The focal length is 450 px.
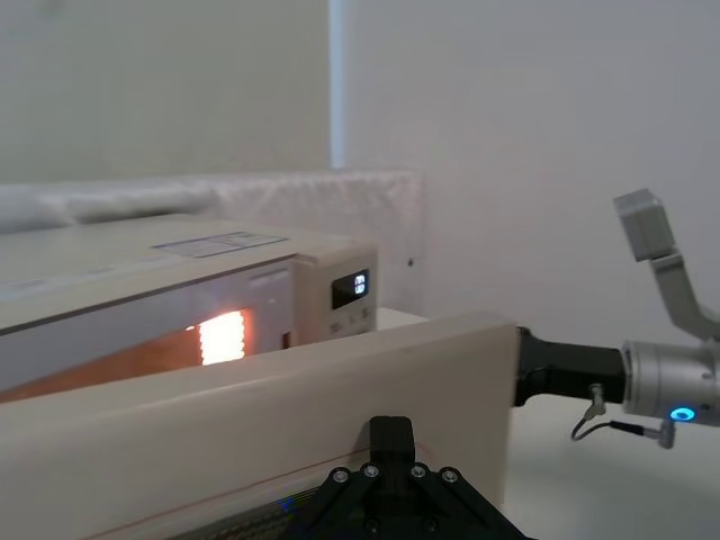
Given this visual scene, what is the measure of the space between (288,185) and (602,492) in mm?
561

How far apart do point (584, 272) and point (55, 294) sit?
0.85m

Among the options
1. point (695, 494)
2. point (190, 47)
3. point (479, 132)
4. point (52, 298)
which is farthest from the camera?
point (479, 132)

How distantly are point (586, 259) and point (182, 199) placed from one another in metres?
0.71

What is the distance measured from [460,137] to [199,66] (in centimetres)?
50.8

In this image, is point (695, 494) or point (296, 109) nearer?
point (695, 494)

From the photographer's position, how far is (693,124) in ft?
2.34

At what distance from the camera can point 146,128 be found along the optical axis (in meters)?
0.66

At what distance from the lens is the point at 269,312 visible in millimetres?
320

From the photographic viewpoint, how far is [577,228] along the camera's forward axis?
842mm

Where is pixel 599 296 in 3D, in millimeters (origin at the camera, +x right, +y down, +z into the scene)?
(449, 50, 848)

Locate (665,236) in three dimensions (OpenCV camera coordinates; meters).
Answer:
(0.206, -0.023, 0.303)

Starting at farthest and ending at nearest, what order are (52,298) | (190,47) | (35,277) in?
(190,47)
(35,277)
(52,298)

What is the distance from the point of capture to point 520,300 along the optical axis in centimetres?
93.0

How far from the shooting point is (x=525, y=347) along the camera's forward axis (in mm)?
369

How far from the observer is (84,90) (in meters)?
0.58

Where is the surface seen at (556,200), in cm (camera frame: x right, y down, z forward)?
(36.7, -13.3, 84.9)

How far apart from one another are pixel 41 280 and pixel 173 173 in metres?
0.50

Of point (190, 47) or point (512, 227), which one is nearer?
point (190, 47)

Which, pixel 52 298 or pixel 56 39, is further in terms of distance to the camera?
pixel 56 39

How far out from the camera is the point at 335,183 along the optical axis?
0.79 meters

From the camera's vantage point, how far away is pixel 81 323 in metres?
0.21

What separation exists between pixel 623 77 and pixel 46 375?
34.71 inches
